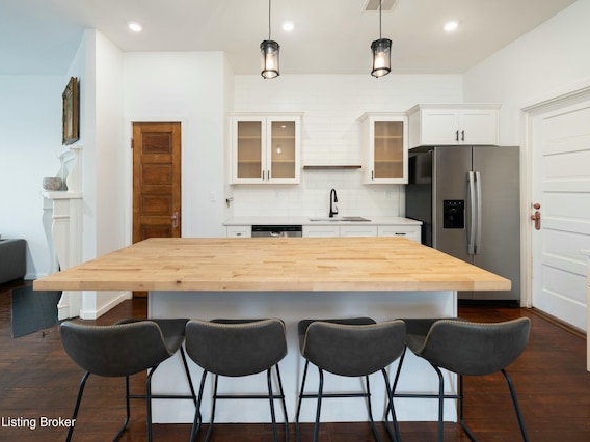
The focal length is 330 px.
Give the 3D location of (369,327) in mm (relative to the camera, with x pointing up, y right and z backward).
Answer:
(-406, 284, -1272)

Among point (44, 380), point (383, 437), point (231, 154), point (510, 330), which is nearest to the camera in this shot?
point (510, 330)

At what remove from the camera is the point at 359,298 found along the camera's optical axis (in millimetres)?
1752

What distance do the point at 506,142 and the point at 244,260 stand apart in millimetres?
3643

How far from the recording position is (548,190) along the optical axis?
11.2 feet

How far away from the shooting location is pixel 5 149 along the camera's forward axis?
473cm

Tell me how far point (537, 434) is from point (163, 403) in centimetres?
200

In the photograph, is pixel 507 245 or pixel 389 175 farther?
pixel 389 175

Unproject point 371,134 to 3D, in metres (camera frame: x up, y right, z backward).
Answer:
(1.11, 0.97, -4.25)

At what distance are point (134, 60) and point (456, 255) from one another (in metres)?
4.30

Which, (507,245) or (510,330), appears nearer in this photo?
(510,330)

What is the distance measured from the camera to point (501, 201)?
12.0 ft

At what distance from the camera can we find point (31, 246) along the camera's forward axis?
4805 millimetres

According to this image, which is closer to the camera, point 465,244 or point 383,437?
point 383,437

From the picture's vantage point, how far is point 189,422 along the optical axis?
6.00ft

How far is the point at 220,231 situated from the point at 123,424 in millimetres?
2324

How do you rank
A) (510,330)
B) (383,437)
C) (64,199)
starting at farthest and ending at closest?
(64,199)
(383,437)
(510,330)

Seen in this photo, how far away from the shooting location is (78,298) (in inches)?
135

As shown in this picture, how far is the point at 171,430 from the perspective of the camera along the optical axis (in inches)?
70.0

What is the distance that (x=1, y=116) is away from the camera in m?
4.70

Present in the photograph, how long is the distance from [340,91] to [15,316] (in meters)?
4.62

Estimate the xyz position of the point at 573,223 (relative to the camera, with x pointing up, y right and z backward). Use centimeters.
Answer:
(-2, 260, -312)

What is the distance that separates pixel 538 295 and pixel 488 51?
284 cm
